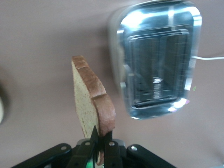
How far does the camera sit from the slice located at (x=91, y=105)? (in mm) Roughly is fine. Return JSON.
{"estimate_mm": 144}
what is distance of the spot at pixel (x=16, y=77) to the camera
(in mm) Roughly is fine. Return JSON.
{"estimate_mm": 424}
farther from camera: the spot at pixel (x=185, y=62) than the spot at pixel (x=116, y=148)? Return JSON.
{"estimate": true}
Measure how far the spot at pixel (x=116, y=148) and the slice located at (x=91, y=105) are from each other. (in mm) Roughly is fine. Return JSON.
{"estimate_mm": 51}
So how far away from us is the spot at pixel (x=49, y=161) in this picture? (in mm) Roughly is fine. Return JSON.
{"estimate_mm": 95}
